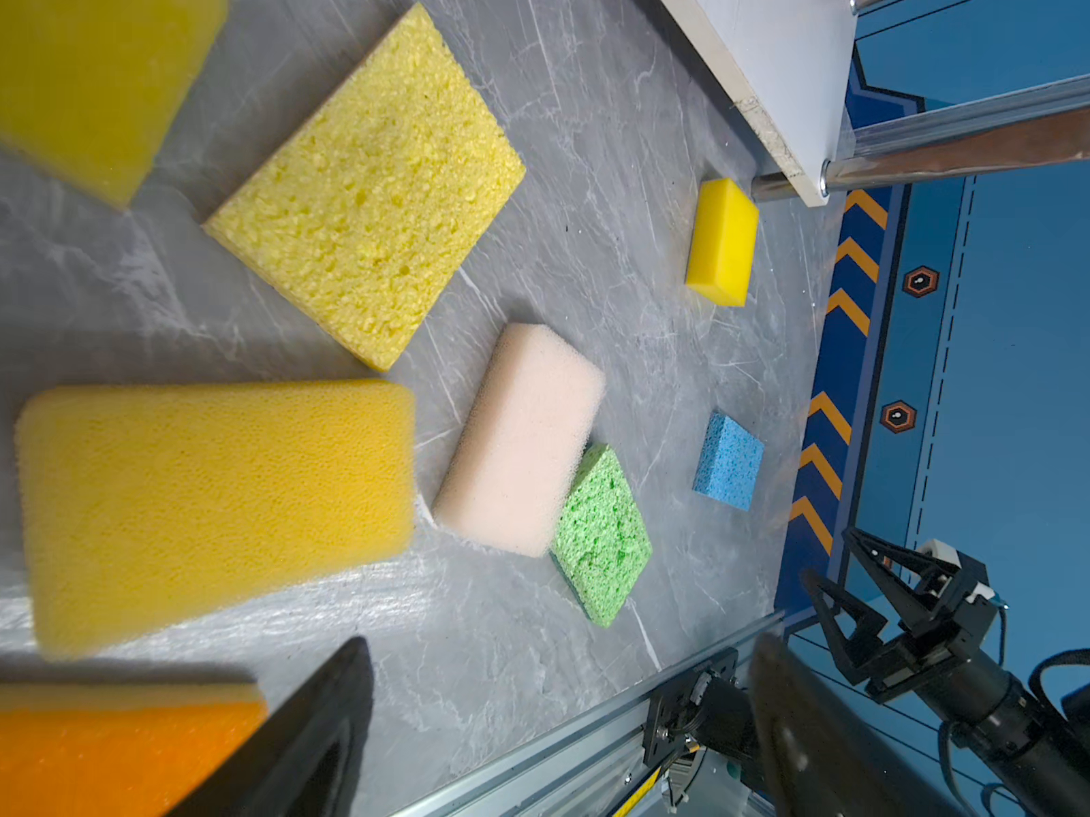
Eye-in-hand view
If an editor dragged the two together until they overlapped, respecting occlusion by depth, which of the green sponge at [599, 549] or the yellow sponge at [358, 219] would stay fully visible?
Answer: The yellow sponge.
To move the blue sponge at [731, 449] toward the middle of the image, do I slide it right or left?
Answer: Left.
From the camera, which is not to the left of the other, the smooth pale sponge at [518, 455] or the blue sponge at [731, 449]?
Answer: The blue sponge.
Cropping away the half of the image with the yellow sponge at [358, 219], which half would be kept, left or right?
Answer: Right.
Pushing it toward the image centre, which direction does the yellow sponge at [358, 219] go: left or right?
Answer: Right.
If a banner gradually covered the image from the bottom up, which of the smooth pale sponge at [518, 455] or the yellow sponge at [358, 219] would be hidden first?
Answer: The smooth pale sponge.
